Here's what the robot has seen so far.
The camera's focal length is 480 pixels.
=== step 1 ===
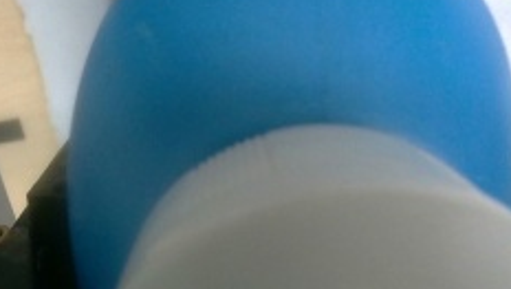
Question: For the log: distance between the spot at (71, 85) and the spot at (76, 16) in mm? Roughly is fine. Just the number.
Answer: 63

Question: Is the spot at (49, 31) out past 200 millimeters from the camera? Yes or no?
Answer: Yes

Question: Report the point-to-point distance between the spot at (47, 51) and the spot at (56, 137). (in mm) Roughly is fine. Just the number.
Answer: 86

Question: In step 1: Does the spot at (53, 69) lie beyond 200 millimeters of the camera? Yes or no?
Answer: Yes

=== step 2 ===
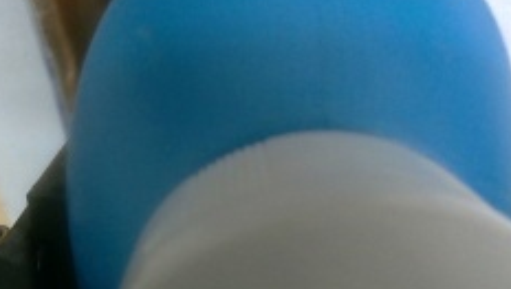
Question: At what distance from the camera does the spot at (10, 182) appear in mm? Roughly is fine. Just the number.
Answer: 313

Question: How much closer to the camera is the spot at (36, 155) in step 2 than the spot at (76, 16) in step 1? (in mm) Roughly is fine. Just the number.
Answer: 102

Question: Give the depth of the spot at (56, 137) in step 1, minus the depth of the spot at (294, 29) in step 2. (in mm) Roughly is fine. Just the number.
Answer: 371

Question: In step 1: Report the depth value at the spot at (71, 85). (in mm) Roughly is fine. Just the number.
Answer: 428

